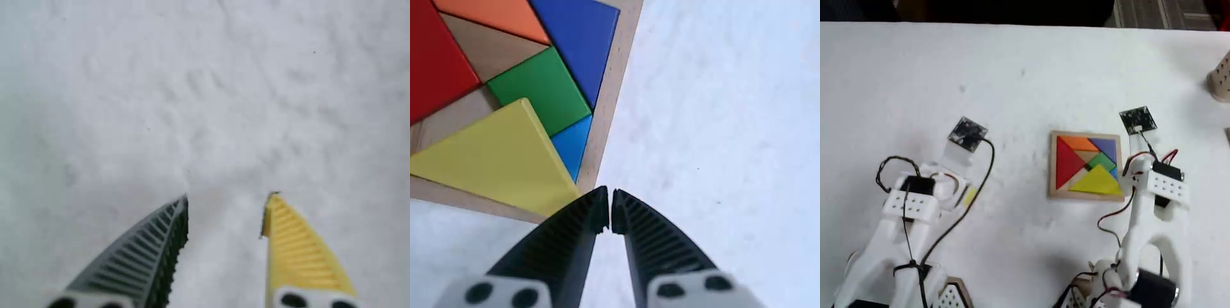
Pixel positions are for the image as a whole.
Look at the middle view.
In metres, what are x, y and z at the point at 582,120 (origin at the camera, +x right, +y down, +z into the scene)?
(-0.014, -0.014, 0.140)

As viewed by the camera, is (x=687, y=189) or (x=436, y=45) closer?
(x=436, y=45)

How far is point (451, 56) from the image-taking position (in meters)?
0.127

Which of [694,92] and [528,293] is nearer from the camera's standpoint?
[528,293]

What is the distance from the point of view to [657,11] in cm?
14.1

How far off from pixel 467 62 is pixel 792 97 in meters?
0.167

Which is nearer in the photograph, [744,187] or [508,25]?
[508,25]

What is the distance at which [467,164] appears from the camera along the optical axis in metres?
0.131

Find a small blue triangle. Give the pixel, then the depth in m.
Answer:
(570,144), 0.141 m

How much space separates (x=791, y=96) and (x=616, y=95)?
0.099 meters

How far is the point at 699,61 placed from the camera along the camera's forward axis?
14.9cm

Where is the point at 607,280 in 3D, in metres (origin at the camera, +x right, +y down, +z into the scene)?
(-0.002, 0.074, 0.164)

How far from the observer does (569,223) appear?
4.16 inches

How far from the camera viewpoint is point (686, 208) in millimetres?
162

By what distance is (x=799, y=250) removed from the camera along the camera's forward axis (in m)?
0.182

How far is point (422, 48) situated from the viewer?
0.125 m

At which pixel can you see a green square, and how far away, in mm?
[541, 87], 135 mm

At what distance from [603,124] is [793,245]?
0.463 feet

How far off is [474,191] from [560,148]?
4.3cm

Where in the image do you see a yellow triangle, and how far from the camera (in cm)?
[493, 160], 13.2 cm
